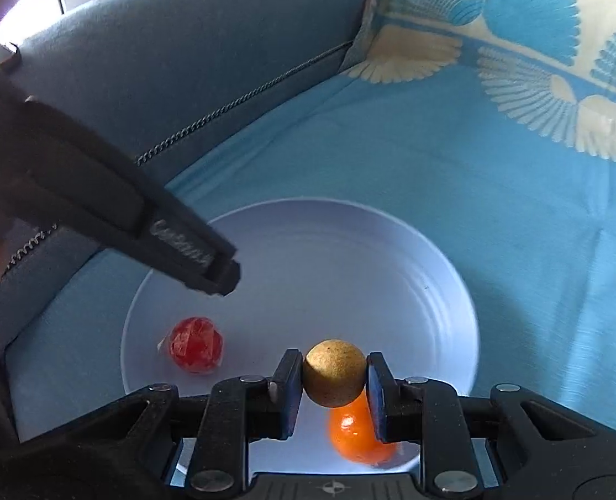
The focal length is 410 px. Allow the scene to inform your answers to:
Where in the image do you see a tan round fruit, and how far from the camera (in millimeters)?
(333, 372), 123 millimeters

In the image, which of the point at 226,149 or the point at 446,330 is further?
the point at 226,149

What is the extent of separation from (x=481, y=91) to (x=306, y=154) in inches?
9.47

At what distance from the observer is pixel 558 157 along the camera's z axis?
35.2cm

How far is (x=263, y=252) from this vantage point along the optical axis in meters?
0.278

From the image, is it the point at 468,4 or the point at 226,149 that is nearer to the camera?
the point at 226,149

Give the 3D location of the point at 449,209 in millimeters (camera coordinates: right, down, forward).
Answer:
(112, -32, 313)

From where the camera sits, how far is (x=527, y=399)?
0.079m

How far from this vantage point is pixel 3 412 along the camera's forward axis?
0.662 feet

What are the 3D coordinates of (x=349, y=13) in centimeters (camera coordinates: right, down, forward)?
(5.1, -31.4, 48.3)

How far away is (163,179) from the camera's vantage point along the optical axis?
348 millimetres

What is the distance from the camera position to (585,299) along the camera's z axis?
242 mm

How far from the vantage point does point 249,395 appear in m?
0.096

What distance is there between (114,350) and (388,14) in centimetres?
52.9

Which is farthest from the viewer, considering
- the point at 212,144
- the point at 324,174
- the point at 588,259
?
the point at 212,144

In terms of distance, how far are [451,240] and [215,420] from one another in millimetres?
251

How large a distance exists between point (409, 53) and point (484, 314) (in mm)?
409

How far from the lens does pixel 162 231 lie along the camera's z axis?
0.107 m
